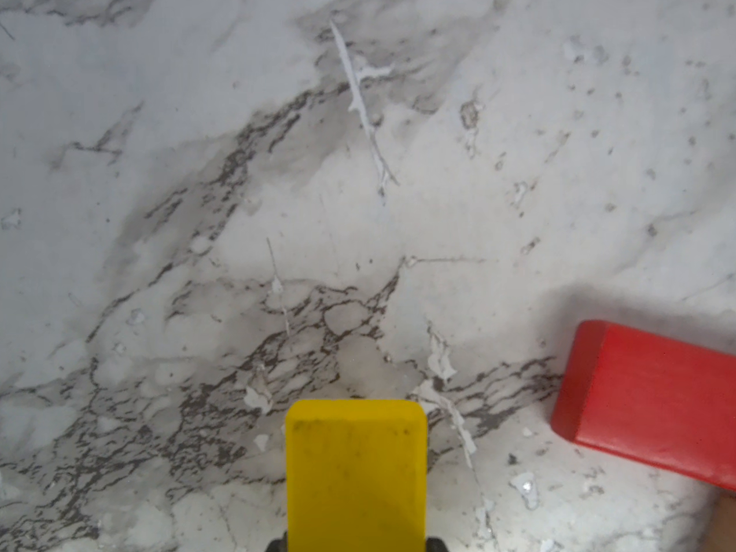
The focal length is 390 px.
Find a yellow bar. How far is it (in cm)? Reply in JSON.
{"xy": [353, 442], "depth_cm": 7.9}
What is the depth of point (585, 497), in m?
0.111
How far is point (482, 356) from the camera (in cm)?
11.2
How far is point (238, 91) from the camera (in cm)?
11.5
